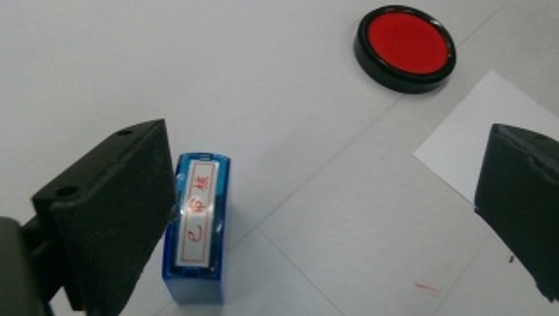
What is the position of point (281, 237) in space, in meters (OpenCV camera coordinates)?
(0.001, 0.040, 0.184)

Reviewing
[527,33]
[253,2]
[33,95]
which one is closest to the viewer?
[33,95]

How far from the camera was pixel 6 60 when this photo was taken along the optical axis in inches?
8.46

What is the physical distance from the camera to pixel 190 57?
23.2 cm

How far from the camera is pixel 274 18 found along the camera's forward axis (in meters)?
0.26

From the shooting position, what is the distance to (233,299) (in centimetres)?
16.7

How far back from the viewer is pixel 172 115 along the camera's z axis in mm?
211

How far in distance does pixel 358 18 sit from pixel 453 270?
182mm

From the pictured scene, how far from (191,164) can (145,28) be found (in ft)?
0.46

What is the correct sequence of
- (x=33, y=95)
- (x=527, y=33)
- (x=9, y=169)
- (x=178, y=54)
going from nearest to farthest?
(x=9, y=169) → (x=33, y=95) → (x=178, y=54) → (x=527, y=33)

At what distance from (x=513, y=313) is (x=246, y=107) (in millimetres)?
180

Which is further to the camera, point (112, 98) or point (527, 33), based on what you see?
point (527, 33)

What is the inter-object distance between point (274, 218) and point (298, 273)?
0.098 ft

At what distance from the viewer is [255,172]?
0.656ft

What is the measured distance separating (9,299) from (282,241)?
139 mm

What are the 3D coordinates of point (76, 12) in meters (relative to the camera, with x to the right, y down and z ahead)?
(-0.123, -0.088, 0.238)

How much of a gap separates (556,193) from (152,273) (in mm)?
156

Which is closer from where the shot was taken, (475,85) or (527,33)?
(475,85)

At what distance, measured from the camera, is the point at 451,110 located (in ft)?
0.78

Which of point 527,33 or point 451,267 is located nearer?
point 451,267

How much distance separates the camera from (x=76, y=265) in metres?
0.07

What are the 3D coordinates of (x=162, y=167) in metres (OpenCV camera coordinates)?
(-0.029, 0.002, 0.096)

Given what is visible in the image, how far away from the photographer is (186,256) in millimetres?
121
